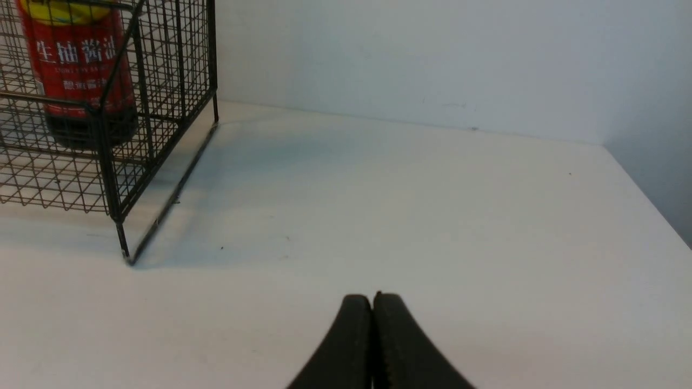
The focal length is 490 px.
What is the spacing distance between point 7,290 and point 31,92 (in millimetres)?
288

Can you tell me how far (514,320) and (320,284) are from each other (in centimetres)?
13.1

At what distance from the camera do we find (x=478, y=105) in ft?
1.85

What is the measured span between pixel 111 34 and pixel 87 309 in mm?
186

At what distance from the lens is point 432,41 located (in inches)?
20.65

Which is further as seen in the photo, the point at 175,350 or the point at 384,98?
the point at 384,98

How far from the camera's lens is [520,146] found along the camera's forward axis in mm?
557

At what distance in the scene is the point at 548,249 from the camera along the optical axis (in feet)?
1.30

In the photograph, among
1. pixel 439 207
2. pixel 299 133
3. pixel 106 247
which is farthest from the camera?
pixel 299 133

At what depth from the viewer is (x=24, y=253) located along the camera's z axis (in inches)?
12.96

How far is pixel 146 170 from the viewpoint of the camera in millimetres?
352

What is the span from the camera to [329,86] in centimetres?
55.9

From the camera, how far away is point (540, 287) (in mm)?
356

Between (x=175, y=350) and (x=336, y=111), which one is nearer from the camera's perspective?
(x=175, y=350)

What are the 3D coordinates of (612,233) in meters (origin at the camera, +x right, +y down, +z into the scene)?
(0.222, 0.026, 0.428)

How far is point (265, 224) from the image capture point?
385mm

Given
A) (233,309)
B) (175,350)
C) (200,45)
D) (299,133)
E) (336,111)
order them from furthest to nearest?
(336,111)
(299,133)
(200,45)
(233,309)
(175,350)

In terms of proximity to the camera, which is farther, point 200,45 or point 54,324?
point 200,45

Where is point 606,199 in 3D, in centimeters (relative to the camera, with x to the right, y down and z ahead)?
(24.2, -0.4, 47.8)

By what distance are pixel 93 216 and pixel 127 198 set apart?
0.07 m

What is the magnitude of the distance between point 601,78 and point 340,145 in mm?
295

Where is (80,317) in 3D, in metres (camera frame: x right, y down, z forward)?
(-0.162, 0.067, 0.289)

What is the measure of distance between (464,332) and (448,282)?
0.151 ft
